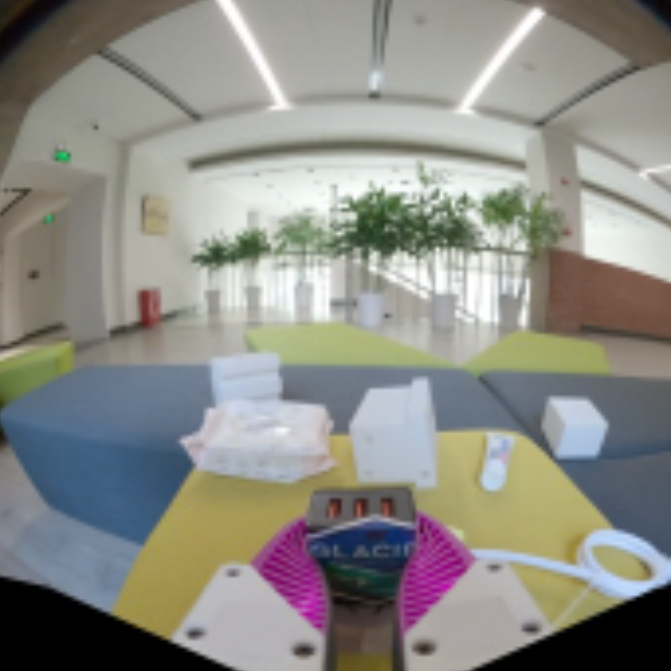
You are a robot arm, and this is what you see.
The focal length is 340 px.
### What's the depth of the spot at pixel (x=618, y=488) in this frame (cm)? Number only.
29.3

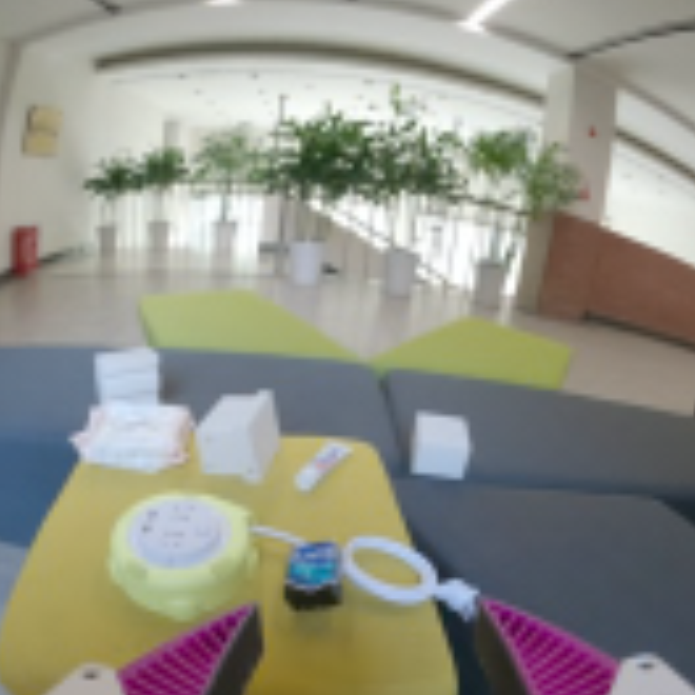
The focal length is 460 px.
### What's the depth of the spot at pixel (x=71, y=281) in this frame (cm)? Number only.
396.7

